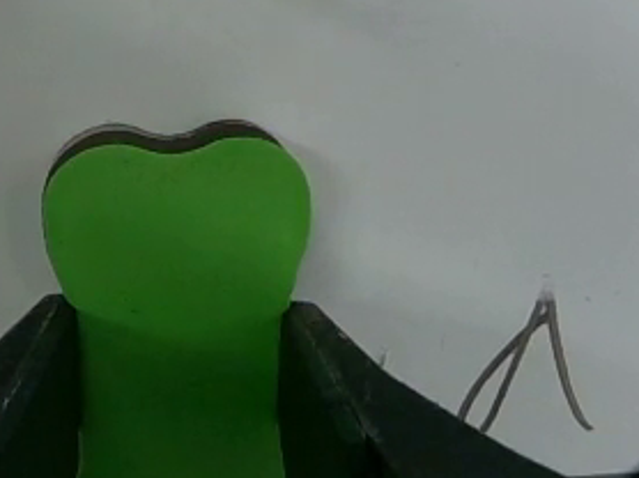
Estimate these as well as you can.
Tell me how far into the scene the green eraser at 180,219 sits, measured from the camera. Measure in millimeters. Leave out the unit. 134
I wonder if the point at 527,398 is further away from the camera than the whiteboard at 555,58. Yes
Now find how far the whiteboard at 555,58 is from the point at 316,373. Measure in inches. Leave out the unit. 3.4
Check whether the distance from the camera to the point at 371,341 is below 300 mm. Yes
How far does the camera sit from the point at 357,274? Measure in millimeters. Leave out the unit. 183
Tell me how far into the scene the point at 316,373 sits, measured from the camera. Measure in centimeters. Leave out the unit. 11.0
